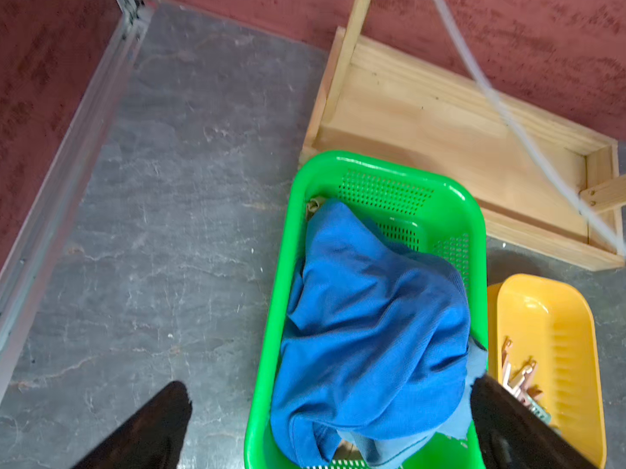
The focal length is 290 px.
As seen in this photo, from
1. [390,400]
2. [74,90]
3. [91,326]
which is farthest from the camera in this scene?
[74,90]

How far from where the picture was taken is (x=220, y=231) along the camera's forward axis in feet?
1.407

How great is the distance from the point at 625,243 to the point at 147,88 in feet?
2.968

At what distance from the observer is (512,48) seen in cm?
46.1

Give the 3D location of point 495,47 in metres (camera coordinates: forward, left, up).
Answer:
(0.469, -0.311, 0.298)

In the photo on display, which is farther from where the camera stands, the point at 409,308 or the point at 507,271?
the point at 507,271

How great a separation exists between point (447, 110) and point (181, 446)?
23.68 inches

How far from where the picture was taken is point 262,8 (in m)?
0.506

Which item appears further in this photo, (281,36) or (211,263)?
(281,36)

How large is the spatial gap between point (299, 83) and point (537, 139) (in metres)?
0.479

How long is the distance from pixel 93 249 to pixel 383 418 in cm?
40.4

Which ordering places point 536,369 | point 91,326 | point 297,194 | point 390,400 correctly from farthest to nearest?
point 536,369, point 91,326, point 297,194, point 390,400

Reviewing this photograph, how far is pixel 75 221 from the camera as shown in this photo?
406 mm

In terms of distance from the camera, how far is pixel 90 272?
15.52 inches

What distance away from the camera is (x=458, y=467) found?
322 mm

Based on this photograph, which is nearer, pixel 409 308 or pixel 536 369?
pixel 409 308

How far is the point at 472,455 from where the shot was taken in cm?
31.8

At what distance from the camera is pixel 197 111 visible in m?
0.466

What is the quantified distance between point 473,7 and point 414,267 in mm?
396

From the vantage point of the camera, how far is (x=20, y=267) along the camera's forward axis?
412 mm

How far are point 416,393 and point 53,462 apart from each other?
404mm

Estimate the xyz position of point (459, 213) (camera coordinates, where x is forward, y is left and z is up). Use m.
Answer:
(0.401, -0.210, 0.028)

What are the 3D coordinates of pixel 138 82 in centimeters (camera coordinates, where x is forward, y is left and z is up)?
(46.4, 26.9, 22.1)
